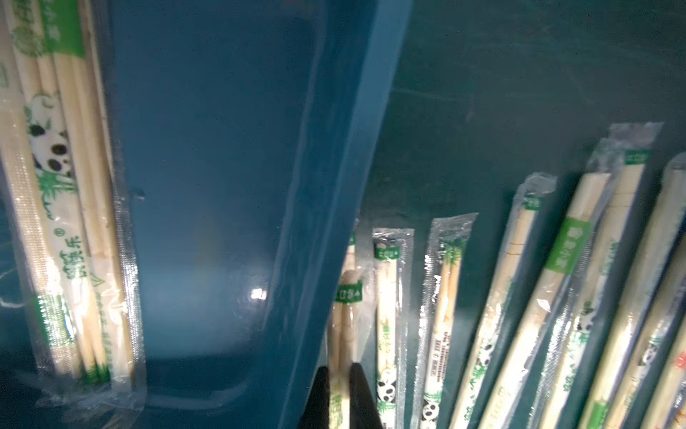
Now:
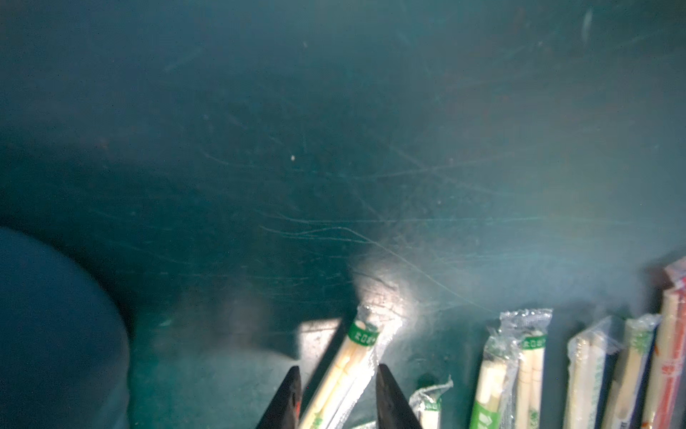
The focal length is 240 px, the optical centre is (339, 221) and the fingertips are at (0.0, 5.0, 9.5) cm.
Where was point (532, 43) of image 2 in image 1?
out of view
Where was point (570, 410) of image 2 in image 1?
[645, 246]
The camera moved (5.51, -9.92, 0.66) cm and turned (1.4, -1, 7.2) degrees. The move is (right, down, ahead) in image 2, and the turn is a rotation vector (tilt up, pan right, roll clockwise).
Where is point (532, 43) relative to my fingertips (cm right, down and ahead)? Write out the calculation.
Same point in image 1: out of view, so can't triangulate
Estimated depth ≈ 7.7 cm
Right of the camera ≈ 6.2 cm
Down from the camera ≈ -5.4 cm
From the fingertips = (right, down, depth) − fingertips = (6.2, -5.4, 7.7) − (0.0, 5.0, 9.5) = (6.2, -10.4, -1.8) cm
Between the fingers? no
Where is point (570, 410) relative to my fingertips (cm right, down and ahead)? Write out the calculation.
Same point in image 1: (645, 246)
Lens distortion: small
Corrected for the turn = (645, 246) rotated by (-1.4, 1, -7.2) degrees = (658, 213)
Shift in y = 213 − 410 = -197 px
Pixels from centre = 213 − 221 = -8 px
Depth = (focal length × move down − pixels from centre × move ahead) / shift = (240 × (-9.92) − (-8) × 0.66) / (-197) = (-2380.8 − (-5.28)) / (-197) = -2375.52 / (-197) = 12.1 cm
Right of the camera ≈ 11.8 cm
Down from the camera ≈ 9.0 cm
From the fingertips = (right, down, depth) − fingertips = (11.8, 9.0, 12.1) − (0.0, 5.0, 9.5) = (11.8, 4.0, 2.6) cm
Between the fingers? no
